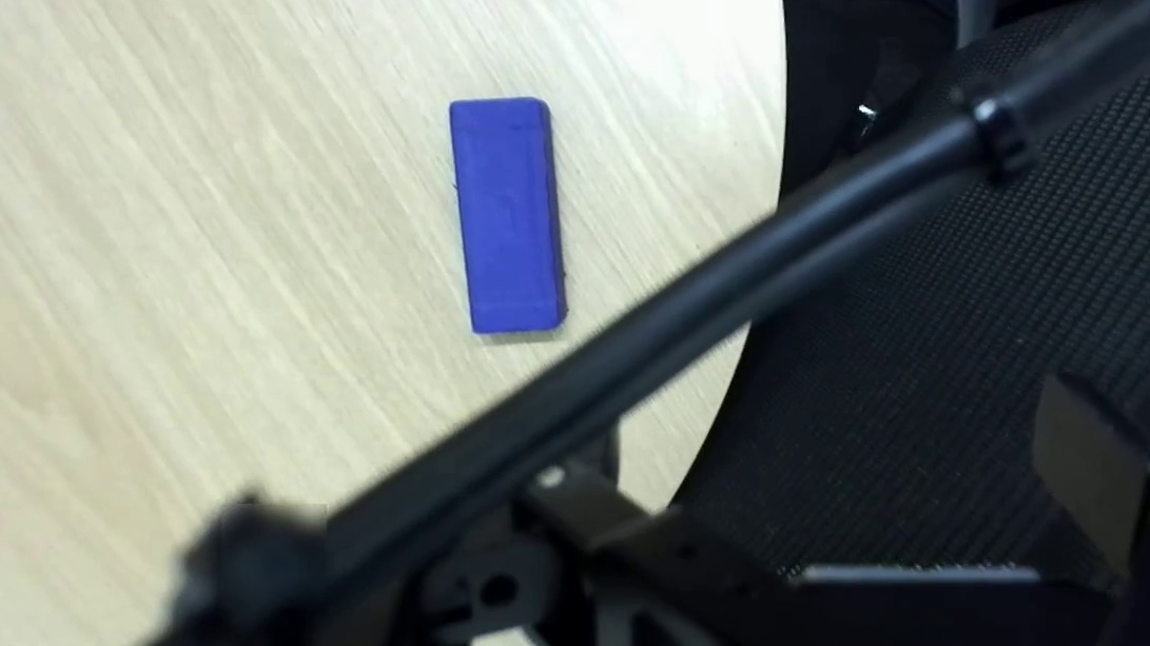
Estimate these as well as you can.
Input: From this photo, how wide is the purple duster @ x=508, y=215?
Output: Best guess: 5.3 centimetres.
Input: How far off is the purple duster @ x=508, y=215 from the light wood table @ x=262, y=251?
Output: It comes to 14.7 centimetres.
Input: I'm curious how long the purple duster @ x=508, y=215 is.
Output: Roughly 12.5 centimetres at its longest.
